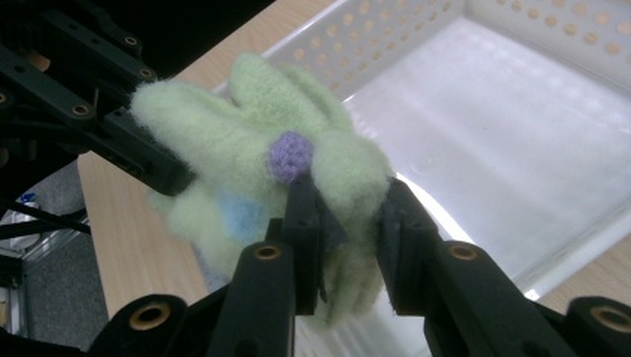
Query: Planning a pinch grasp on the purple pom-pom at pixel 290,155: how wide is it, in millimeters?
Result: approx. 13 mm
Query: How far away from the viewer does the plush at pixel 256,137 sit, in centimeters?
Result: approx. 9.3 cm
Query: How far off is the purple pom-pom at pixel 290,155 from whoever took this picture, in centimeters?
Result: approx. 8.9 cm
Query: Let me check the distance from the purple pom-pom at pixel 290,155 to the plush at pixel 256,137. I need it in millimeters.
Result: approx. 12 mm
